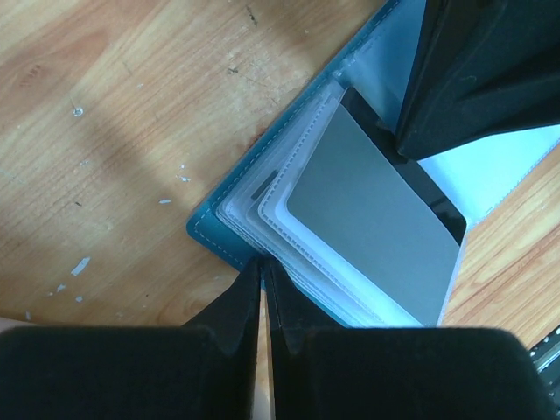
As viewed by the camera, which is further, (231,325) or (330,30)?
(330,30)

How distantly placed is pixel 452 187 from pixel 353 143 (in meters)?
0.057

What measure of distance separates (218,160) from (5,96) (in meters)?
0.068

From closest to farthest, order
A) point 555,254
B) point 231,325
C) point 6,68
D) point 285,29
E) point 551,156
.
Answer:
point 231,325, point 6,68, point 285,29, point 551,156, point 555,254

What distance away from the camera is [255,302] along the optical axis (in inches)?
3.75

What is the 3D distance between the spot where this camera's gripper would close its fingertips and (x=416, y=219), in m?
0.063

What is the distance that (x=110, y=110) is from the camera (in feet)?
0.396

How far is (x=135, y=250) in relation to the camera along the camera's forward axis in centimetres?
13.7

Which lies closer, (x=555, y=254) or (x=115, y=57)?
(x=115, y=57)

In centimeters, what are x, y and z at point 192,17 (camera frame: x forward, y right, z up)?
(12.0, -2.8, 6.1)

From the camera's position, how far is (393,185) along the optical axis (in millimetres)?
146

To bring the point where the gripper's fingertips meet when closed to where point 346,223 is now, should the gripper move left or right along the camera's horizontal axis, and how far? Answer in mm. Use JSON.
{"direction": "right", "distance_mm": 29}

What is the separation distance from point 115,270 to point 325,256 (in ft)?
0.253

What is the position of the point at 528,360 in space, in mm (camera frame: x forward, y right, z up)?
(34, 22, -13)

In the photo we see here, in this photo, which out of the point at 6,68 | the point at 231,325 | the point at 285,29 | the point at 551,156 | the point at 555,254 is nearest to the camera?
the point at 231,325

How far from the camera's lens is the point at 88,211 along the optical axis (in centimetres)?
12.8

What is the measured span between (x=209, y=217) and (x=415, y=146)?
7.7 centimetres

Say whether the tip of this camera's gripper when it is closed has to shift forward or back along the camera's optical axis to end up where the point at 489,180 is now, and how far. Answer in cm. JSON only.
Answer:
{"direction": "forward", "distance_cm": 2.1}

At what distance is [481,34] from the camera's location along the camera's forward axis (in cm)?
8.1

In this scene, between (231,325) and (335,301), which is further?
(335,301)

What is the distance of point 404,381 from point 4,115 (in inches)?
5.17

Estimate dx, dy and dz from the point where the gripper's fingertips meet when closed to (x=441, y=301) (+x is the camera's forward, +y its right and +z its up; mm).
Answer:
(8, 73, -18)

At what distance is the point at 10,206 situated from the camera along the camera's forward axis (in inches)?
4.71

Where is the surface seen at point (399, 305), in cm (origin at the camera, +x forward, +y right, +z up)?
(14.6, 4.6, -3.7)

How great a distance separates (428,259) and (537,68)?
0.081 metres

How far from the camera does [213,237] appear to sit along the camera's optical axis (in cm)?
14.3

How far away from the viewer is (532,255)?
0.205m
